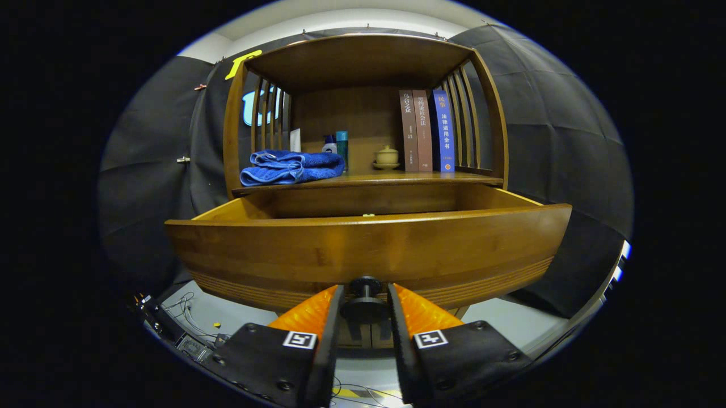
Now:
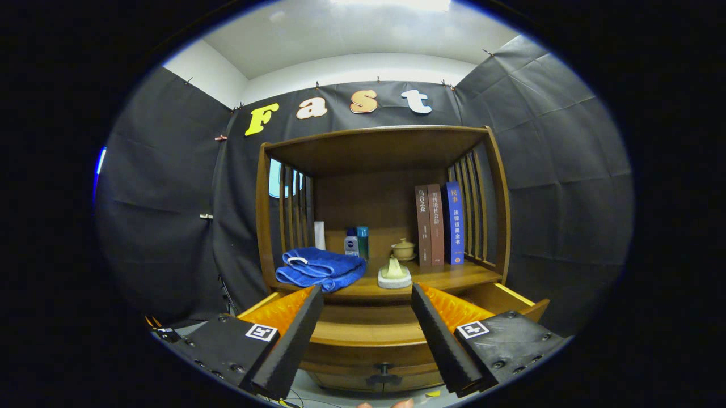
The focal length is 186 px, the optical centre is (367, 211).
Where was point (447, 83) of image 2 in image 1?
[441, 35]
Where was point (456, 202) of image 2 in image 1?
[444, 107]
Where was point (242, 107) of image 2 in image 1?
[224, 60]
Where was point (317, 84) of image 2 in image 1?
[304, 31]
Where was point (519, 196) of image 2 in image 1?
[509, 132]
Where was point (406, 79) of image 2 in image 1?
[398, 27]
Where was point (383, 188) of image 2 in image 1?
[365, 101]
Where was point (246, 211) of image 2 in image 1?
[223, 148]
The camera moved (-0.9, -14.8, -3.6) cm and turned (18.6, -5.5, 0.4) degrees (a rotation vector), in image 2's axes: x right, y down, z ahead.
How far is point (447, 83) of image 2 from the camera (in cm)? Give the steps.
Same point in image 1: (441, 35)
Lens distortion: too large to triangulate
Depth by eye ≈ 112.9 cm
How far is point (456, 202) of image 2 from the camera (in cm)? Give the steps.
Same point in image 1: (444, 107)
Lens distortion: too large to triangulate
Depth by eye ≈ 48.0 cm
